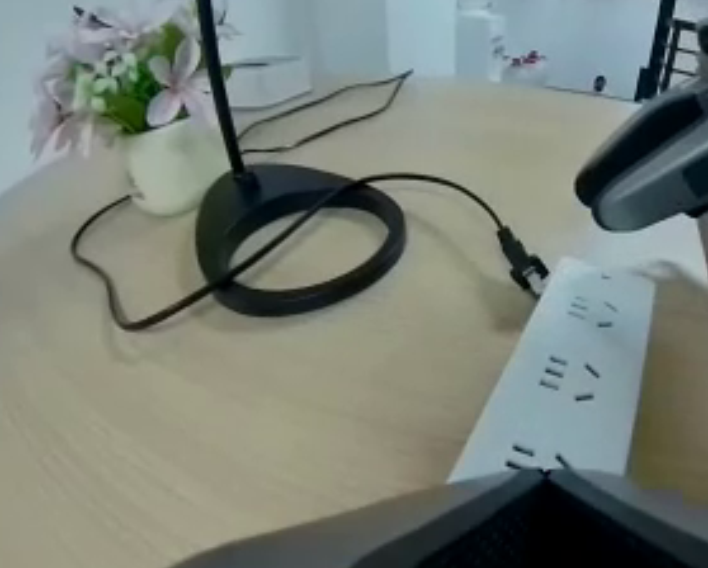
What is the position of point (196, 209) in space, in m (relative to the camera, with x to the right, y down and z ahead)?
(-0.148, -0.067, 0.375)

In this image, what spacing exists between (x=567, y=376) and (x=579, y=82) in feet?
14.287

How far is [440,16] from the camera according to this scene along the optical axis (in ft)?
3.817

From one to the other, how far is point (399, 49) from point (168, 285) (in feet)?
3.528

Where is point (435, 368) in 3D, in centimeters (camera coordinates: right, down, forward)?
(3.9, 4.3, 19.0)

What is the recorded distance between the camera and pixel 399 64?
109.5 cm

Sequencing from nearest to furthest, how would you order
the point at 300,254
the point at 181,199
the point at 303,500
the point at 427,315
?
1. the point at 303,500
2. the point at 427,315
3. the point at 300,254
4. the point at 181,199

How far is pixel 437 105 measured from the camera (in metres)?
0.556

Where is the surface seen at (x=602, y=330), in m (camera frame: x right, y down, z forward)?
(0.107, 0.023, 0.144)

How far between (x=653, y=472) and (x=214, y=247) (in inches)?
11.73

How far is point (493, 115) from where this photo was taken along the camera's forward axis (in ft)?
1.637

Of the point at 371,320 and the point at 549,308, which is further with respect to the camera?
the point at 371,320

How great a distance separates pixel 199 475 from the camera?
17.5cm

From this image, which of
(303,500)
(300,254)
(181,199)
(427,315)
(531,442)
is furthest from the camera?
(181,199)

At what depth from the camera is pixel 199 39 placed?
0.966ft

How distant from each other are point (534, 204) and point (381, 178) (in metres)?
0.140

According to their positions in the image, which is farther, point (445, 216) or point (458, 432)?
point (445, 216)

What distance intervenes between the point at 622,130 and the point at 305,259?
226mm

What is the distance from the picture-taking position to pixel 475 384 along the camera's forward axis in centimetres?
17.7

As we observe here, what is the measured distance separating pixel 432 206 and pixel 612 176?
0.505 feet

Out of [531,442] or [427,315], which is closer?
[531,442]

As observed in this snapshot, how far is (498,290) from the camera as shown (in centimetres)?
22.3

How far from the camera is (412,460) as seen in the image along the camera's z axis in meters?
0.157
